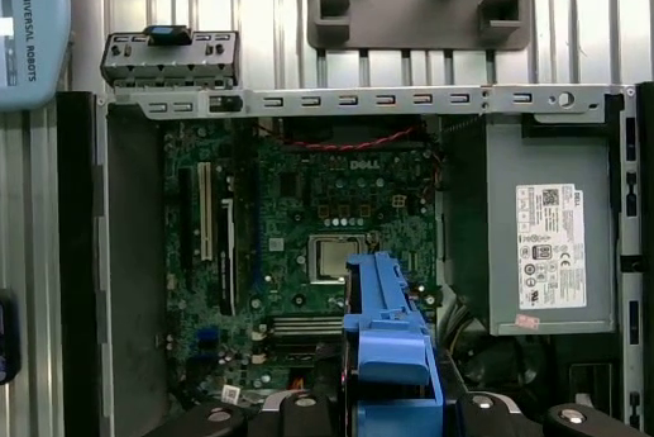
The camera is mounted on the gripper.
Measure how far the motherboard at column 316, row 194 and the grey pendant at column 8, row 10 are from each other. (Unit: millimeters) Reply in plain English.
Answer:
I'd say 308 millimetres.
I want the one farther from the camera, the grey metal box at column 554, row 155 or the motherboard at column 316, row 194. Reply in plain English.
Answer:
Probably the motherboard.
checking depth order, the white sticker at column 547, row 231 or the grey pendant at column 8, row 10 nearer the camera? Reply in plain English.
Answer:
The white sticker is closer to the camera.
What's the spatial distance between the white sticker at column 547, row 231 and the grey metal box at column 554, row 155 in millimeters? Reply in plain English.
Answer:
Straight line: 48 millimetres.
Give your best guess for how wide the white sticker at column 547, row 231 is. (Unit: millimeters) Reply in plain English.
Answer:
The white sticker at column 547, row 231: about 42 millimetres.
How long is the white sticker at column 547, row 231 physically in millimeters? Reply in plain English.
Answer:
I make the white sticker at column 547, row 231 about 78 millimetres.
